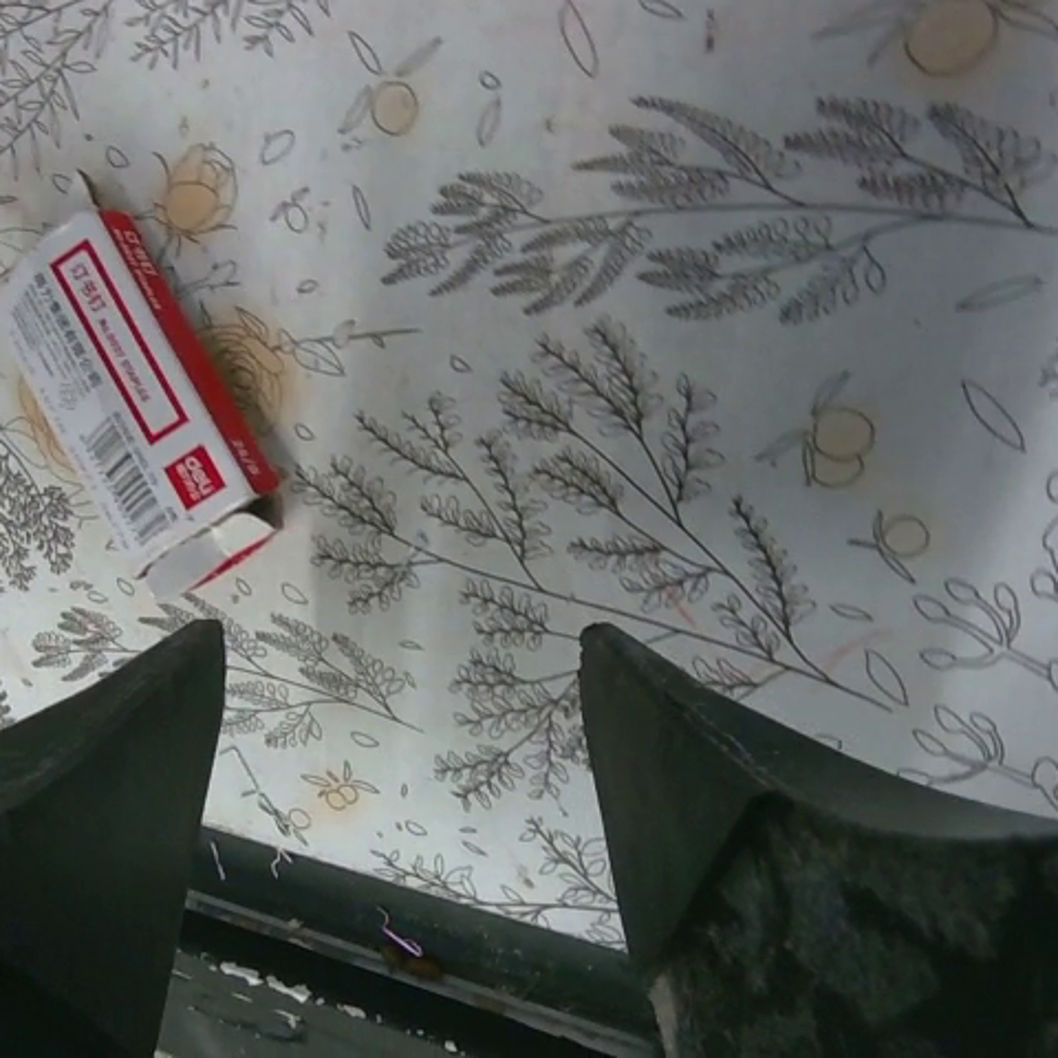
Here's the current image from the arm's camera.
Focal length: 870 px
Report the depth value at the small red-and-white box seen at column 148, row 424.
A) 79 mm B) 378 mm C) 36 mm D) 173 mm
D) 173 mm
